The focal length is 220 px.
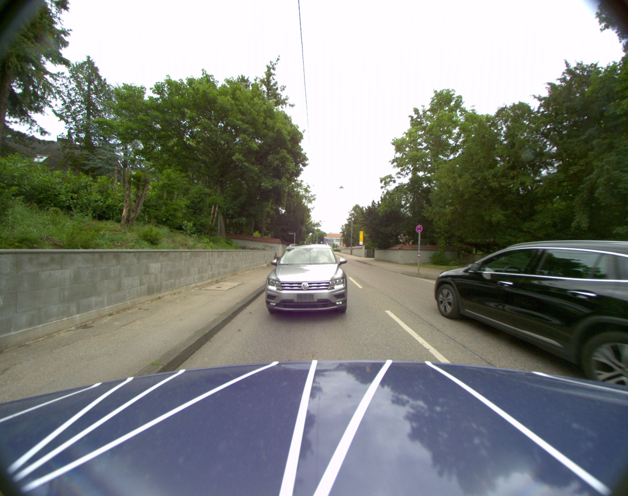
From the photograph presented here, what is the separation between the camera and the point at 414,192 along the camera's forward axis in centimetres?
2236

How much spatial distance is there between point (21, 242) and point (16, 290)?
2317mm

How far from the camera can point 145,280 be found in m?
5.08

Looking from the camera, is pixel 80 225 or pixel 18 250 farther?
pixel 80 225

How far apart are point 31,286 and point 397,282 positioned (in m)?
10.8

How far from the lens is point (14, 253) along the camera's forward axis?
3694 mm

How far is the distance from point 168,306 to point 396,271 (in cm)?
1467

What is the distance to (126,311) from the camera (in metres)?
4.60

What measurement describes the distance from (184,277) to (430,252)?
22.2 meters

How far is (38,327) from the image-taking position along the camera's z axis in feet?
10.2

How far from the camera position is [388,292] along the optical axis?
8029 mm

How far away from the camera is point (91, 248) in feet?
17.0

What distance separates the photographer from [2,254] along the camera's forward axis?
360cm

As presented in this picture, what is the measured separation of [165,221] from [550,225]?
17907 mm

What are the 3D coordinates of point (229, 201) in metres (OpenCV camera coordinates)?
(-6.63, -3.80, 17.02)

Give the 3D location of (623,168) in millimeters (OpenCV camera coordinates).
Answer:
(11234, -2978, 8029)

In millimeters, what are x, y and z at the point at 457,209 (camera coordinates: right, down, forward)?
(8334, -2402, 12882)

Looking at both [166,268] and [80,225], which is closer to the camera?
[166,268]

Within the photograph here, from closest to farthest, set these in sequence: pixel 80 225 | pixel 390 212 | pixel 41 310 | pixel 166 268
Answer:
pixel 41 310 < pixel 166 268 < pixel 80 225 < pixel 390 212

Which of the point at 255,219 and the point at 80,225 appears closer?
the point at 80,225

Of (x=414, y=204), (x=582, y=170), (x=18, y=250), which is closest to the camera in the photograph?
(x=18, y=250)

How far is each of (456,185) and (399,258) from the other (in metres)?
11.0

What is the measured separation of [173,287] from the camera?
6097 millimetres
